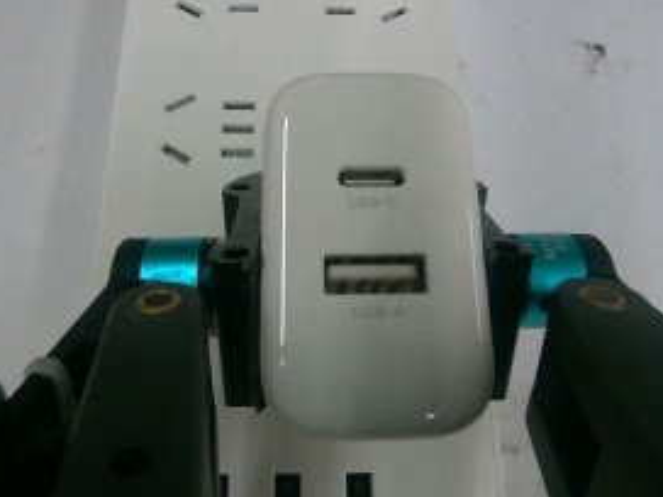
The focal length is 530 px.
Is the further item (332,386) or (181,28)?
(181,28)

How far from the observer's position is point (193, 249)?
0.09 metres

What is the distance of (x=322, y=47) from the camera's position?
135 mm

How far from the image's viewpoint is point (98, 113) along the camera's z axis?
158mm

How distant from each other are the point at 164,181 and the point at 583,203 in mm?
120

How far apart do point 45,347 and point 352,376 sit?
100mm

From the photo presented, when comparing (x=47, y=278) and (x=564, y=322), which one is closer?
(x=564, y=322)

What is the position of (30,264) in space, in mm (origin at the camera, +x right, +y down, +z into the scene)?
(-84, 4, 143)

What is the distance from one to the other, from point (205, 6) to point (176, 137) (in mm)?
39

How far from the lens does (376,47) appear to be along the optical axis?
136mm

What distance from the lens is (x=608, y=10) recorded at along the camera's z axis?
0.18m

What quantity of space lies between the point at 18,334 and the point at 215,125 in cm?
7.7

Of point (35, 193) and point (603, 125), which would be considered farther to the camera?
point (603, 125)

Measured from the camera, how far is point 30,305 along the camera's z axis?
5.48 inches

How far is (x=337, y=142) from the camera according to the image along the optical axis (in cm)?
8.9

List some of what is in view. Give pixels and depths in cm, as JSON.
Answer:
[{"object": "white USB charger", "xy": [381, 254], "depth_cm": 8.1}, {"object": "power strip", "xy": [279, 30], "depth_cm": 13.6}]

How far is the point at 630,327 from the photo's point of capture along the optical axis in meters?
0.07

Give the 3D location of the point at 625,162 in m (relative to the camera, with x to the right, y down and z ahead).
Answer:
(0.090, -0.027, 0.166)
